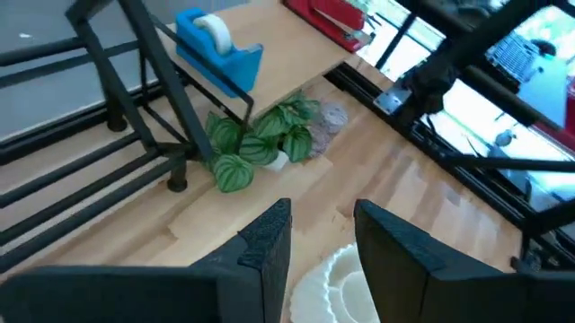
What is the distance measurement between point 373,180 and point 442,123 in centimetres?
32.6

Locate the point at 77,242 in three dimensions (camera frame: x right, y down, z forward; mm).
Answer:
(-265, 98, 359)

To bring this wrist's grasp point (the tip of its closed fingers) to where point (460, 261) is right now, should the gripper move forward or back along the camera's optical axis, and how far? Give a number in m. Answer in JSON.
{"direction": "back", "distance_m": 0.048}

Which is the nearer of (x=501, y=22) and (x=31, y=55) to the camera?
(x=31, y=55)

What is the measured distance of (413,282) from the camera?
0.206 ft

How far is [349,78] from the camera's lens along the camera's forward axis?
0.750 meters

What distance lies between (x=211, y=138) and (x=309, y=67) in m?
0.192

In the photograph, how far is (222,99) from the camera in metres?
0.355

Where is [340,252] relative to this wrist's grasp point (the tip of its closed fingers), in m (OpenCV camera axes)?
(0.048, 0.082, 0.225)

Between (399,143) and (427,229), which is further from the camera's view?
(399,143)

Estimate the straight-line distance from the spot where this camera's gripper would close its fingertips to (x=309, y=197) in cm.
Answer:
40.7

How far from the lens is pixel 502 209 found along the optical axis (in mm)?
651

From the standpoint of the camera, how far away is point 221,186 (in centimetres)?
40.8

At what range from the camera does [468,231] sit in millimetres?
592

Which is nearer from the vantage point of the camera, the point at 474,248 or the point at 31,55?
the point at 31,55

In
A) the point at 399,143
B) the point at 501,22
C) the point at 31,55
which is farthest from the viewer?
the point at 399,143

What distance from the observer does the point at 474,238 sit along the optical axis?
0.588 meters

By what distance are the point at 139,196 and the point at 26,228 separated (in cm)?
13.0

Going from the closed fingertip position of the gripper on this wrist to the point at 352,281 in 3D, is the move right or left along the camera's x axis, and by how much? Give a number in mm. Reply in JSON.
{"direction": "right", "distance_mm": 64}

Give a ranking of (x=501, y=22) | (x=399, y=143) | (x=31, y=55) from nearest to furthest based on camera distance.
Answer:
1. (x=31, y=55)
2. (x=501, y=22)
3. (x=399, y=143)

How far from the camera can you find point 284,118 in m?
0.410

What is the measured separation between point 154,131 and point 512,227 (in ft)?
2.520

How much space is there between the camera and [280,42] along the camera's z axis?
48.5 cm

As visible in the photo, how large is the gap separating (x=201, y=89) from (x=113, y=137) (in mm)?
196

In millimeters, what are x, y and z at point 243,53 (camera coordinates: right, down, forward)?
(-54, -130, 338)

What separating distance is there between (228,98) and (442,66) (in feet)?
1.515

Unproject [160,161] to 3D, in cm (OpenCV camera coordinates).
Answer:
(-19.4, -0.5, 43.3)
